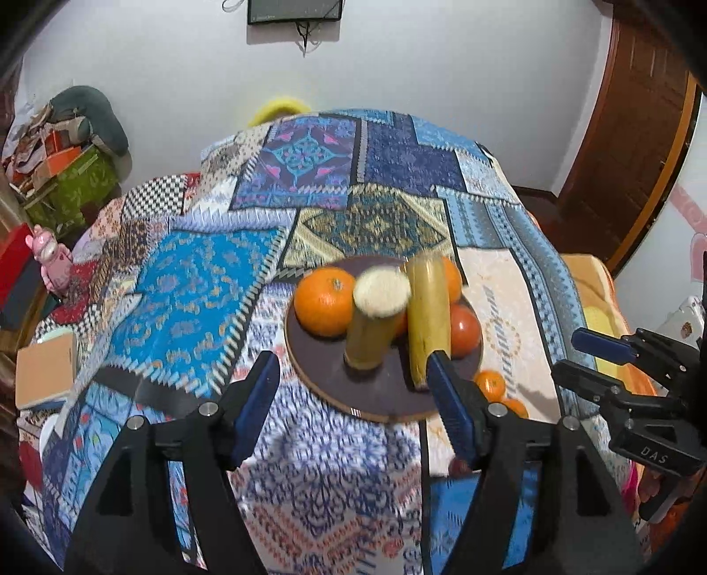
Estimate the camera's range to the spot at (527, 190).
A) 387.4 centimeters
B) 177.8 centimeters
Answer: B
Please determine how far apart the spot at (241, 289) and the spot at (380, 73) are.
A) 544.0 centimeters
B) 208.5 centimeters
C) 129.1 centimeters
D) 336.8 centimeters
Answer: C
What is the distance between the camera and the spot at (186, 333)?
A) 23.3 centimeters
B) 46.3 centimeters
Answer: A
